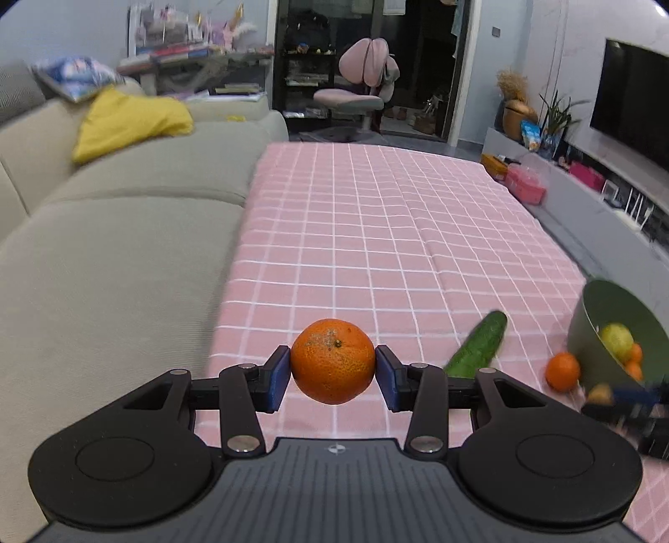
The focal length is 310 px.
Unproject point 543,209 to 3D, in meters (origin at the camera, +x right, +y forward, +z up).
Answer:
(1.470, 1.820, 0.496)

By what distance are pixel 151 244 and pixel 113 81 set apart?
3.402ft

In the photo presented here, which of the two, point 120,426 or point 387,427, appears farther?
point 387,427

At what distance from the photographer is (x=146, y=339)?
30.6cm

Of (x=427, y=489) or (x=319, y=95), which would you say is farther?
(x=319, y=95)

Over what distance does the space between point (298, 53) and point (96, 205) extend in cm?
219.1

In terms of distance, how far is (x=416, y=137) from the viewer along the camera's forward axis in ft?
9.200

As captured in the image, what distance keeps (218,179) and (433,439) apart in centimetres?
71.3

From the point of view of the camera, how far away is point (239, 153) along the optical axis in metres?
0.791

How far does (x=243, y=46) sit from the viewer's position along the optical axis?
1.969 meters

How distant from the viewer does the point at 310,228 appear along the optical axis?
50.5 cm

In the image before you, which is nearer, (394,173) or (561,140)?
(394,173)

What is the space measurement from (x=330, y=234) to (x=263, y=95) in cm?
120.5

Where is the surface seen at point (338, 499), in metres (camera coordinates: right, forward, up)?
(0.000, 0.045, -0.039)

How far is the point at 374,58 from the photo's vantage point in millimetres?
1763

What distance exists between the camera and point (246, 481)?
49 mm

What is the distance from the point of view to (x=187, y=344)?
311 millimetres
